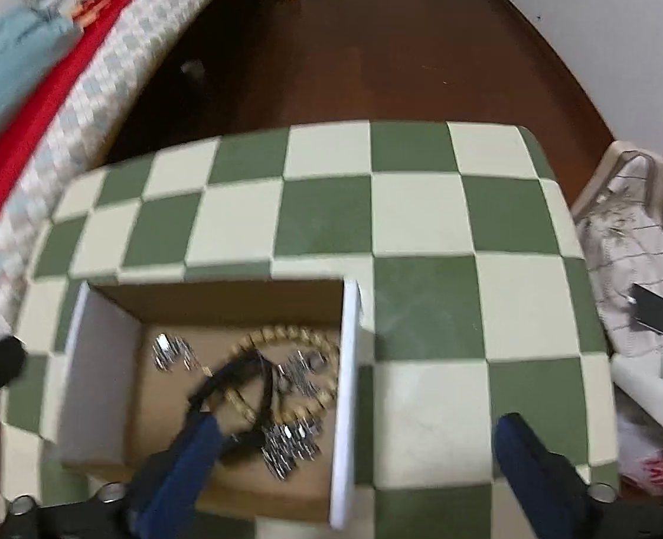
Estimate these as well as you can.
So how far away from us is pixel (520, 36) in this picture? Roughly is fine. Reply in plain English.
It's 1.19 m away.

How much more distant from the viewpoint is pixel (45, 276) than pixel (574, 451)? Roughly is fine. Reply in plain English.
Approximately 0.13 m.

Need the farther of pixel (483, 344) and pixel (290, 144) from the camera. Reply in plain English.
It's pixel (290, 144).

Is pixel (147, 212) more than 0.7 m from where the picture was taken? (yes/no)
No.

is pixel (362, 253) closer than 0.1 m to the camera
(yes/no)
No.

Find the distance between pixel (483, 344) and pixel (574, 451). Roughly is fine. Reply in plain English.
0.10 m or so.

